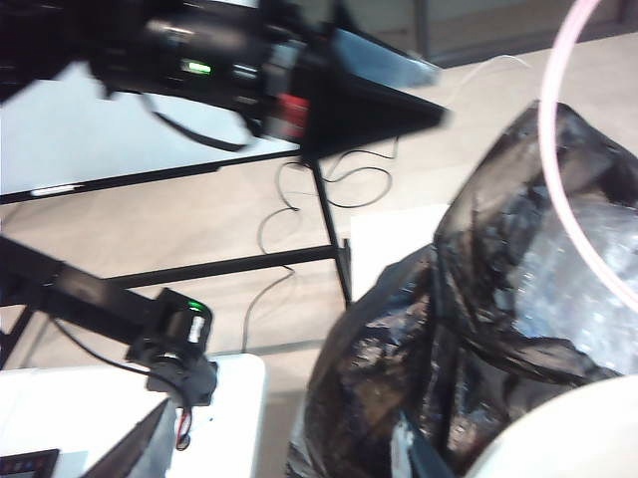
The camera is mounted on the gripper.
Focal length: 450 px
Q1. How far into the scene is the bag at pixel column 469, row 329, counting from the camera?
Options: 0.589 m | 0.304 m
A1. 0.304 m

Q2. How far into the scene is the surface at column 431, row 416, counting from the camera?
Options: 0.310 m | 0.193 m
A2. 0.310 m

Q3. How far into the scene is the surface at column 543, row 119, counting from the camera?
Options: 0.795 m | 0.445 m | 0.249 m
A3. 0.249 m

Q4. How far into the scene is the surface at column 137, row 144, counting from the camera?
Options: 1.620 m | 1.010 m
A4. 1.010 m

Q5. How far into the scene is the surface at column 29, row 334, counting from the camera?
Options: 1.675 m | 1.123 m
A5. 1.675 m

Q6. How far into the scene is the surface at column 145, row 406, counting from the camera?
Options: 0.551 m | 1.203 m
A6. 0.551 m

